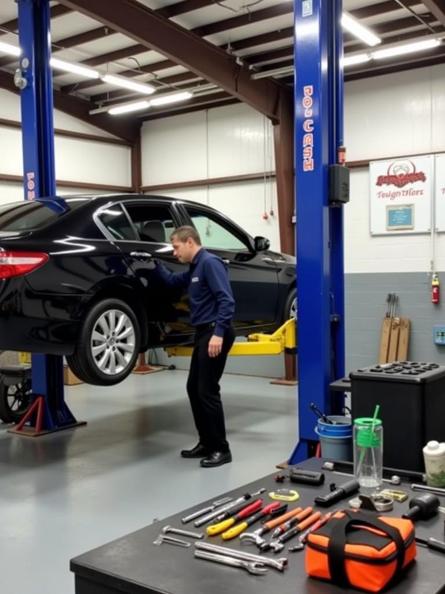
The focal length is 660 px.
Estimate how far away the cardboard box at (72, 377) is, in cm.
854.7
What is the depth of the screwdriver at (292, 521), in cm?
166.6
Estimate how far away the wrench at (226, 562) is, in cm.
143.4
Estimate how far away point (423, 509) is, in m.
1.69
